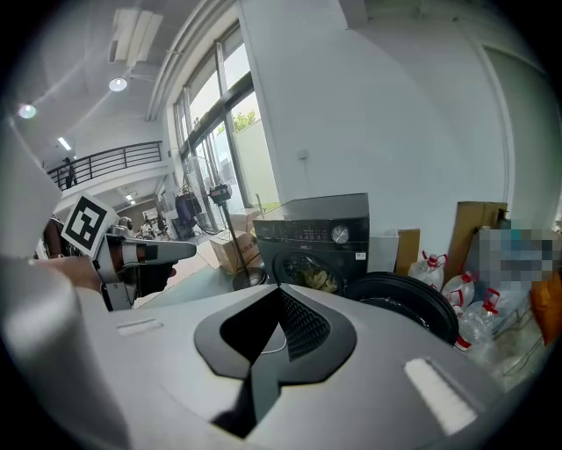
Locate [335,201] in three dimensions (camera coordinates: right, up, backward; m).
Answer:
(0.306, 0.104, -0.725)

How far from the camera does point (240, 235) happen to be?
1.60 metres

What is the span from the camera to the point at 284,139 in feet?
3.96

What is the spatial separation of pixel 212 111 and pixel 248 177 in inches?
58.37

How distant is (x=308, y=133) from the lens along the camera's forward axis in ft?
3.48

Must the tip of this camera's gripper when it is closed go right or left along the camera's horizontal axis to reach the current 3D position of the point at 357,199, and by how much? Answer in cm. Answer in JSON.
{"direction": "right", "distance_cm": 41.7}

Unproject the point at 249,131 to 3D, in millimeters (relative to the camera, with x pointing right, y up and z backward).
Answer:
(-476, 1298, -1710)

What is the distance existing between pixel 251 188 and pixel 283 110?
49.77 inches

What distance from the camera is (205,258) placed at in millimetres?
2108

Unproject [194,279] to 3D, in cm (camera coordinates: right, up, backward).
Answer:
(-122.9, -84.0, -157.2)

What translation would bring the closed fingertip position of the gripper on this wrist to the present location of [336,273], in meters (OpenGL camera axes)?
(0.252, -0.190, -0.444)

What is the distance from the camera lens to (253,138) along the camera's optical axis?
1.72 metres

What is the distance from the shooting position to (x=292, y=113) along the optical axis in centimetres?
105.6

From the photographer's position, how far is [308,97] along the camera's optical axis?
92.2cm

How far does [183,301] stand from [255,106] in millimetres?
2665

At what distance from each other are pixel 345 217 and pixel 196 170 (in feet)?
11.80

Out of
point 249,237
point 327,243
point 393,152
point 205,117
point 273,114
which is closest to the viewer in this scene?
point 327,243

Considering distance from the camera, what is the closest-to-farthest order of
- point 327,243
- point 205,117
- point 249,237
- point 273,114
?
point 327,243
point 273,114
point 249,237
point 205,117

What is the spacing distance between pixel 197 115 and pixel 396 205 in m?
3.87

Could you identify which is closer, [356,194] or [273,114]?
[356,194]

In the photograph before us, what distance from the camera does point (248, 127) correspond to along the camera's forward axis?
169.4 cm

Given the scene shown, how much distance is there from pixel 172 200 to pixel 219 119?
3419 mm

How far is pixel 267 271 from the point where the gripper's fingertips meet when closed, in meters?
0.79

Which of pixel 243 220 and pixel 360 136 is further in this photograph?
pixel 243 220

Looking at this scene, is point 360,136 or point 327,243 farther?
point 360,136

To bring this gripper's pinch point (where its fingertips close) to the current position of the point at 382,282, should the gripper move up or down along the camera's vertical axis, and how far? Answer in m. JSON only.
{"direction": "down", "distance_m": 0.148}

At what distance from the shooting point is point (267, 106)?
45.35 inches
